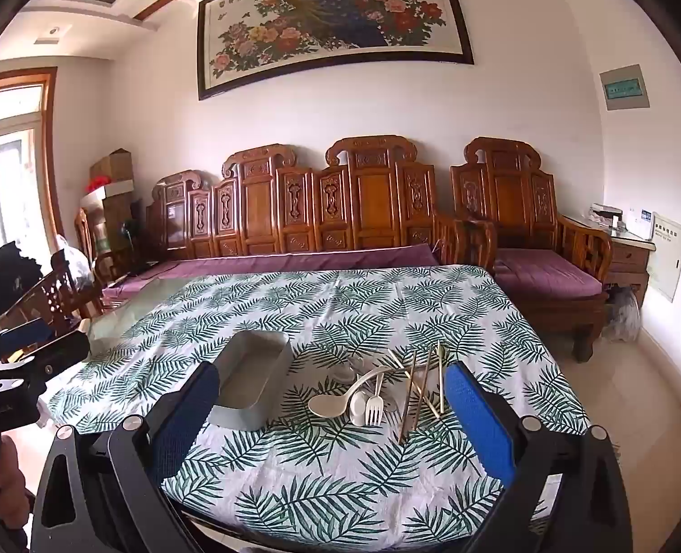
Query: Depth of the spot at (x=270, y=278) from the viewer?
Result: The estimated depth of the spot at (x=270, y=278) from the camera is 0.951 meters.
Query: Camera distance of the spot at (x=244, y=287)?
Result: Measured from the camera, the spot at (x=244, y=287) is 0.896 meters away.
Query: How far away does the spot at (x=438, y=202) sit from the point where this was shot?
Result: From the lens, the spot at (x=438, y=202) is about 1.529 meters away.
